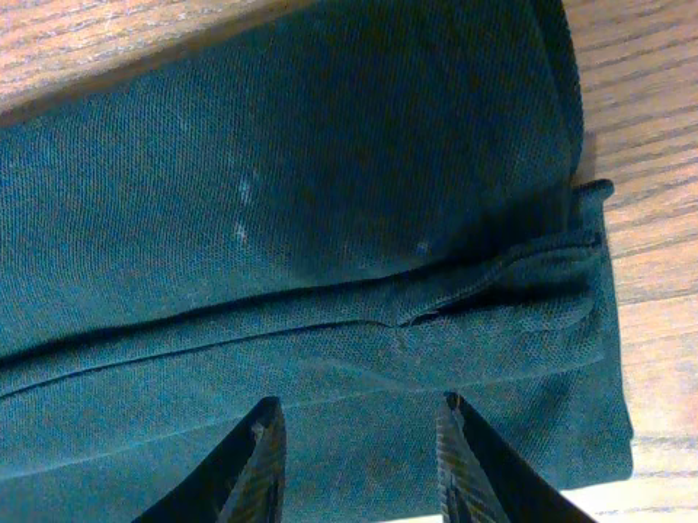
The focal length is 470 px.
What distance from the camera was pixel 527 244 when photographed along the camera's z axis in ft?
0.42

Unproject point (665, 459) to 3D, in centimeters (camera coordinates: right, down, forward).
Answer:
(11.3, 7.1, 16.5)

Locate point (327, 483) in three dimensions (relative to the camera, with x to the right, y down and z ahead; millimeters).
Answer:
(-8, 83, 177)

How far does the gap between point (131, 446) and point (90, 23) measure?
5.36 inches

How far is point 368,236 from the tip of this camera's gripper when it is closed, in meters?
0.05

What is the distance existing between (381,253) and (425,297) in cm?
1.8

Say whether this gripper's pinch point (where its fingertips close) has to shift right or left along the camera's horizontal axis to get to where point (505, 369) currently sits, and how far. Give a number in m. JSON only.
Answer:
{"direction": "right", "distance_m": 0.046}

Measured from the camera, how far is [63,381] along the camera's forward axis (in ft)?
0.51

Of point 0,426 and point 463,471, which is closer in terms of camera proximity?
point 463,471

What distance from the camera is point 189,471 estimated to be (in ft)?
0.58

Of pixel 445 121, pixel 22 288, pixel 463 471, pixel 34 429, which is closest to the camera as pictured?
pixel 463 471

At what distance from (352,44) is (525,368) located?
0.10m

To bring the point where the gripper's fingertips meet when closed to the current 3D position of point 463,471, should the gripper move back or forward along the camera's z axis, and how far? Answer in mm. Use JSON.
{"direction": "back", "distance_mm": 20}

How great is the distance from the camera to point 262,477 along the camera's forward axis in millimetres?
75

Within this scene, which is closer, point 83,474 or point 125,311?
point 125,311

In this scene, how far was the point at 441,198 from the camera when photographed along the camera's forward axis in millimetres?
124

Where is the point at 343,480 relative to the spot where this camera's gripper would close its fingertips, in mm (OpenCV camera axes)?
(-3, 47, 81)

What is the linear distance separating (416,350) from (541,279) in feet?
0.14

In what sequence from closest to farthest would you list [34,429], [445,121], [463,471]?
[463,471]
[445,121]
[34,429]

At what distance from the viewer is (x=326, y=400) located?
0.16 metres

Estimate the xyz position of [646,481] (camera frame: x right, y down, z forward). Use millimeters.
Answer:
(109, 81, 170)

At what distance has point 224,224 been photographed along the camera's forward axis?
0.424 ft

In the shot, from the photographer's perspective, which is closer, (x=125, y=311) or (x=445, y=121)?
(x=445, y=121)

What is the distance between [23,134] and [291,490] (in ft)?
0.48

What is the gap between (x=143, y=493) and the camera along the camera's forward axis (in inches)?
7.17

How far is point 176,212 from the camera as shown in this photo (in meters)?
0.13

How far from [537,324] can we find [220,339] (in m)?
0.09
